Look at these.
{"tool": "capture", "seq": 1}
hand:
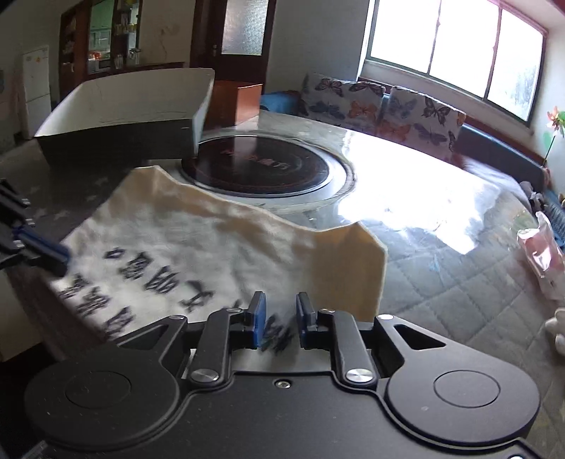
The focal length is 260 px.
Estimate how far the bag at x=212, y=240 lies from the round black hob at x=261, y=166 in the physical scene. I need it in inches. about 7.6 inches
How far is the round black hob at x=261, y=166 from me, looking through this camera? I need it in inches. about 14.5 inches
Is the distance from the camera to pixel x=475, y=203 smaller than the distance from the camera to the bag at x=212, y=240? no
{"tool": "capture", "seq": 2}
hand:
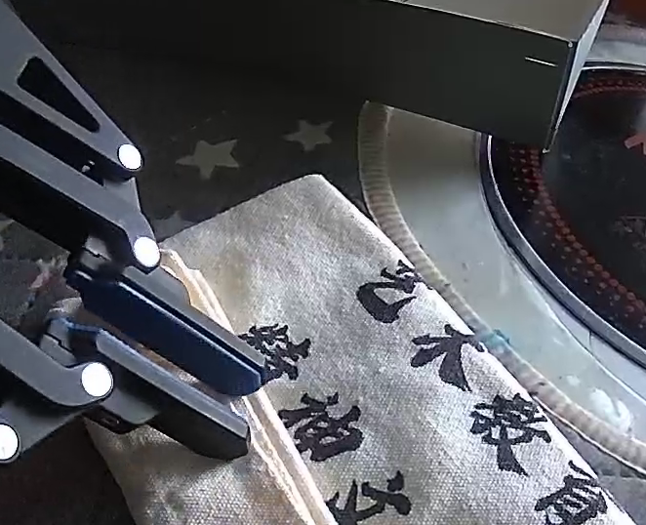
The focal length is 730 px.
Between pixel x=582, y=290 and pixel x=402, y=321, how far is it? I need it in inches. about 3.2 inches
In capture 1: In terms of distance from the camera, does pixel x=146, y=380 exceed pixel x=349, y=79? no
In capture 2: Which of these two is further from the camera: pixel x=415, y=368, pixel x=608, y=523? pixel x=415, y=368
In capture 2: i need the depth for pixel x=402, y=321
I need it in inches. about 8.6 inches
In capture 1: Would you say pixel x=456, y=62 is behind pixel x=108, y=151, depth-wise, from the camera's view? yes
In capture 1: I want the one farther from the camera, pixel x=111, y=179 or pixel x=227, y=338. pixel x=111, y=179
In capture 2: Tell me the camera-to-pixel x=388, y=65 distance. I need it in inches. about 11.6 inches
